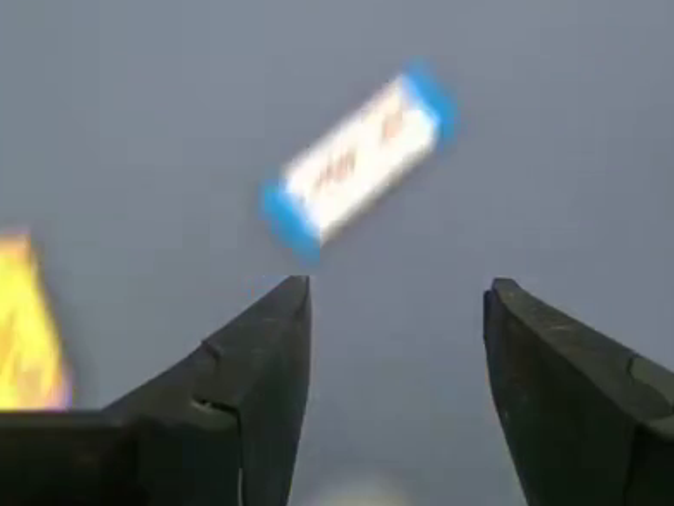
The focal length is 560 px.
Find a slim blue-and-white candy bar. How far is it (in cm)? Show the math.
Pixel: (337, 176)
Opposite edges: (276, 232), (441, 88)
Apparent size = √((441 - 276)² + (232 - 88)²) = 219 px
True size ≈ 10.4 cm
Depth = focal length · true size / apparent size = 560 · 10.4 / 219 = 26.6 cm
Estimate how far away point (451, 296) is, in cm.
25.0
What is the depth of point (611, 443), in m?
0.063
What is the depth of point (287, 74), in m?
0.260
